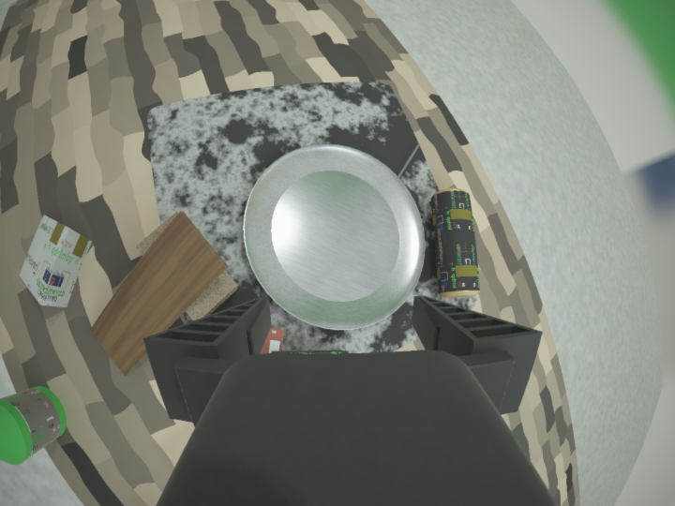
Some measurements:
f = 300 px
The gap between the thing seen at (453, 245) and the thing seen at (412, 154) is 4.9 centimetres.
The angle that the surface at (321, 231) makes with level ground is 0°.
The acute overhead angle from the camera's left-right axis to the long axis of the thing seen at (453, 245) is 90°.
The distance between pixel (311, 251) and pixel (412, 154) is 20.7 centimetres.
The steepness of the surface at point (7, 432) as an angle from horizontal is 55°.
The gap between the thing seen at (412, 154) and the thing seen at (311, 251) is 1.4 centimetres.
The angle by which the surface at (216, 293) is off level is 0°.
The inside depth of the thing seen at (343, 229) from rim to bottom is 1.1 centimetres.
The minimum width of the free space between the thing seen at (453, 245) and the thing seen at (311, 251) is 1.6 centimetres.
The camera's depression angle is 67°.
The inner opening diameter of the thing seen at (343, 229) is 21.2 centimetres.
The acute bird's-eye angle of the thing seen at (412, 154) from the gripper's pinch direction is 56°.
